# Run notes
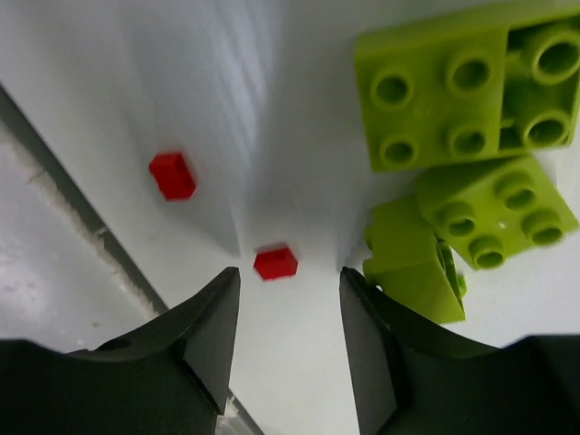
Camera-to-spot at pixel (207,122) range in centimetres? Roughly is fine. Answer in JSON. {"result_cm": 12}
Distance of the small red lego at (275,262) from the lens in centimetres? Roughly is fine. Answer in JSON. {"result_cm": 15}
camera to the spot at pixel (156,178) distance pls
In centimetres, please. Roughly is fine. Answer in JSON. {"result_cm": 13}
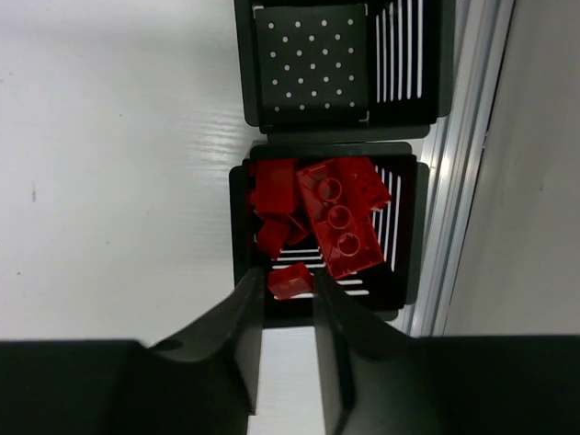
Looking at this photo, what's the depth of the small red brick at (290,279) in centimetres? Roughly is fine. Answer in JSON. {"result_cm": 14}
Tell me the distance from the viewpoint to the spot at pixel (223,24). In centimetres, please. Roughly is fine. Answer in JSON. {"result_cm": 23}
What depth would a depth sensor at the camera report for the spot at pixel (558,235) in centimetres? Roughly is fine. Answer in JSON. {"result_cm": 22}
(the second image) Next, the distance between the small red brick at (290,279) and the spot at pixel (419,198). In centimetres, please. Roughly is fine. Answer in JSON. {"result_cm": 7}
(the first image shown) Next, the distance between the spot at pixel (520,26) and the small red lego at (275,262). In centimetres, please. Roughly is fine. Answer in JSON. {"result_cm": 11}
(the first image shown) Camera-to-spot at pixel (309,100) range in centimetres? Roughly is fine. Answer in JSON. {"result_cm": 11}
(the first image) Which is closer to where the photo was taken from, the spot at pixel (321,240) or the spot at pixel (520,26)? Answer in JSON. {"result": "spot at pixel (520,26)"}
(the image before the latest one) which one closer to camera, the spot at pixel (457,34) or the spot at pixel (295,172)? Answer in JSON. {"result": "spot at pixel (457,34)"}
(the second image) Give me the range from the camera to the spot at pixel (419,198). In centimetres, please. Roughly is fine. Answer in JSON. {"result_cm": 16}
